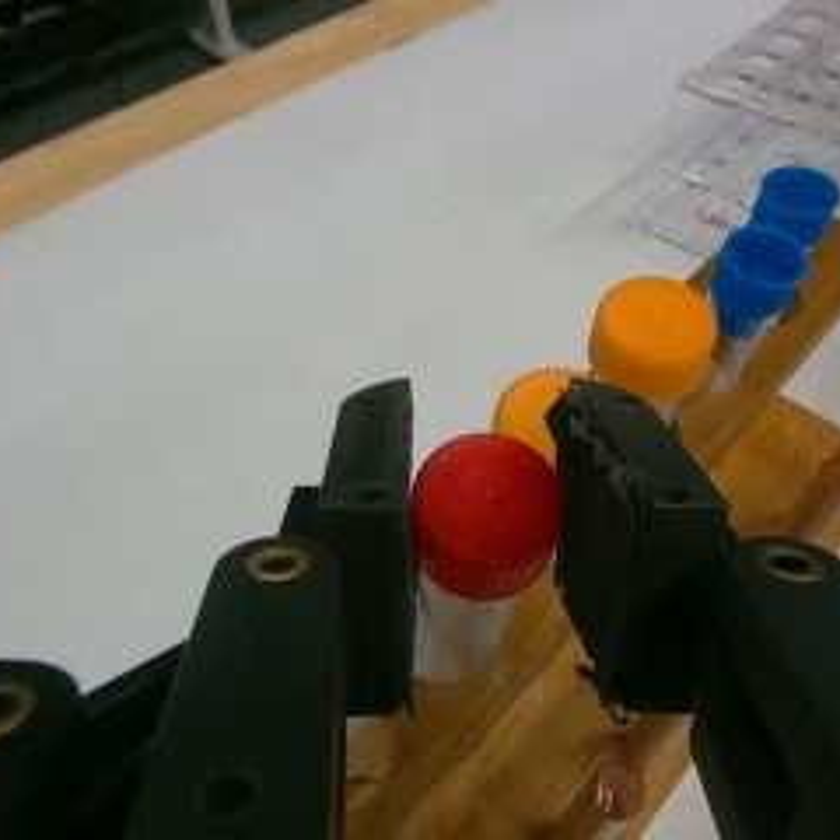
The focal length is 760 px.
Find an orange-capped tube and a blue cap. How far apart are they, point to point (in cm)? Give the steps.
Orange-capped tube: at (649, 344), depth ~ 12.8 cm
Blue cap: at (764, 260), depth ~ 15.0 cm
Difference in the image plane ~ 3.5 cm
Depth difference = 15.0 - 12.8 = 2.2 cm
Straight-line distance = sqrt(difference in the image plane**2 + depth difference**2) = sqrt(3.5**2 + 2.2**2) = 4.1 cm
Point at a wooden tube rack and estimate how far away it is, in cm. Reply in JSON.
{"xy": [526, 754], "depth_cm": 19.0}
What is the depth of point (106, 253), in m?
0.349
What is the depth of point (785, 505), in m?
0.235
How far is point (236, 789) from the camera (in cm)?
4.8
